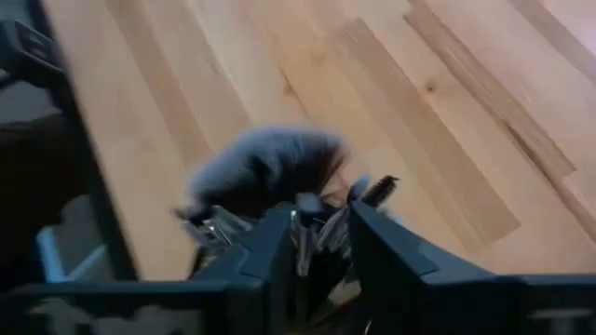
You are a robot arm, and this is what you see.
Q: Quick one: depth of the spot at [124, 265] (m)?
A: 0.254 meters
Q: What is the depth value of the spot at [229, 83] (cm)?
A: 28.1 centimeters
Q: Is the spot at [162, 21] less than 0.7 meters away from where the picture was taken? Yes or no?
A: yes
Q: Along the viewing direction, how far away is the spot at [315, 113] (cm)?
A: 26.3 centimeters
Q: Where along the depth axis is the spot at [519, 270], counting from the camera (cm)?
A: 21.2 centimeters
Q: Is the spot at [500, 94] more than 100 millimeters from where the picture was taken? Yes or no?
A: yes
